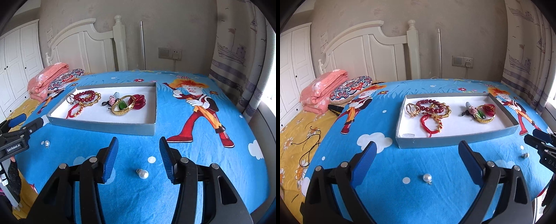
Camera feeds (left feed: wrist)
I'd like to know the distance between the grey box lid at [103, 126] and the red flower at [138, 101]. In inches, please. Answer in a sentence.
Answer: A straight line from the grey box lid at [103, 126] to the red flower at [138, 101] would be 4.0 inches long.
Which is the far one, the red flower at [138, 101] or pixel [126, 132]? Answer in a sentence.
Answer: When the red flower at [138, 101] and pixel [126, 132] are compared by camera distance, the farther is the red flower at [138, 101].
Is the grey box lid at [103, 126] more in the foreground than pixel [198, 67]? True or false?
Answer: True
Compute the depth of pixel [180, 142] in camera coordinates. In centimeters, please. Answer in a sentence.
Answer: Measured from the camera, pixel [180, 142] is 17.7 centimeters away.
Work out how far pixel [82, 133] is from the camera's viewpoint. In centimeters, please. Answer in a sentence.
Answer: The estimated depth of pixel [82, 133] from the camera is 20.8 centimeters.
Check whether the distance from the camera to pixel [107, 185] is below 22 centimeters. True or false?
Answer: True
